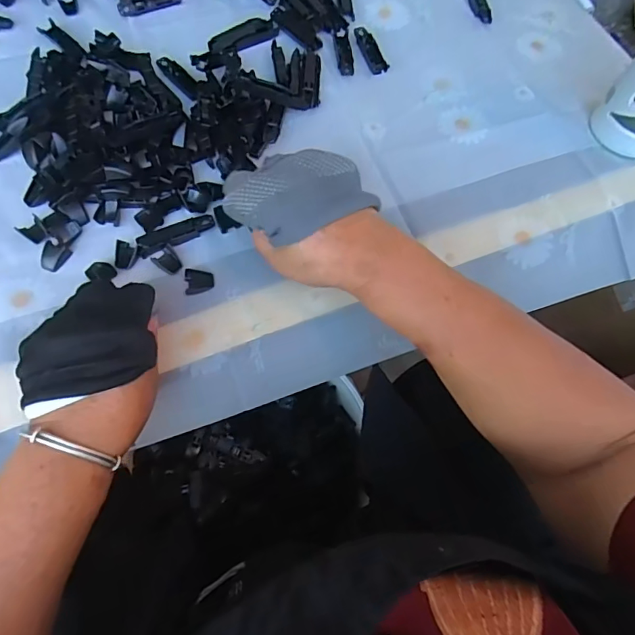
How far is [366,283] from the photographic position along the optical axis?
0.321 meters

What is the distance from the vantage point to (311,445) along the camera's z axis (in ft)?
1.859

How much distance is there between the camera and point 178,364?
354 millimetres

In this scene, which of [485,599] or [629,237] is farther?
[629,237]

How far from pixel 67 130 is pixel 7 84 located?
11.0cm

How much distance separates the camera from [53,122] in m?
0.405

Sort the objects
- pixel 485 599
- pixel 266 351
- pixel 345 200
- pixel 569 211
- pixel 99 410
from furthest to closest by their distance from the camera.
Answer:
pixel 569 211 > pixel 266 351 > pixel 345 200 > pixel 99 410 > pixel 485 599

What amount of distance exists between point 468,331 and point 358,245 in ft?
0.301

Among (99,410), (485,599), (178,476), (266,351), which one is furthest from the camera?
(178,476)

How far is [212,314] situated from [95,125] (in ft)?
0.669

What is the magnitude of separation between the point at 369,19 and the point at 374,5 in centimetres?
2.3

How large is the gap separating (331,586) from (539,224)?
0.344 m

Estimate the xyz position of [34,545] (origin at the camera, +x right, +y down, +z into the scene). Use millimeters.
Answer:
(-149, 120, 248)

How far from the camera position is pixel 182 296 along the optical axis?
14.73 inches

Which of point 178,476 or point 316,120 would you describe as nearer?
point 316,120

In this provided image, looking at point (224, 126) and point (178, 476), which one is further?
point (178, 476)

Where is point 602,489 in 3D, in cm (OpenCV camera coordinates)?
(16.7, 10.1, 28.5)

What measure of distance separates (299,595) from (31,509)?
149 millimetres

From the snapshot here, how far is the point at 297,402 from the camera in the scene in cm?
57.9

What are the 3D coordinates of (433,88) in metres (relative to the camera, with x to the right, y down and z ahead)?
(0.115, -0.229, 0.470)

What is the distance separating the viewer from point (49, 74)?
1.424 feet

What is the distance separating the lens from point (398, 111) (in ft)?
1.496

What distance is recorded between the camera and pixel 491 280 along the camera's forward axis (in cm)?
41.1
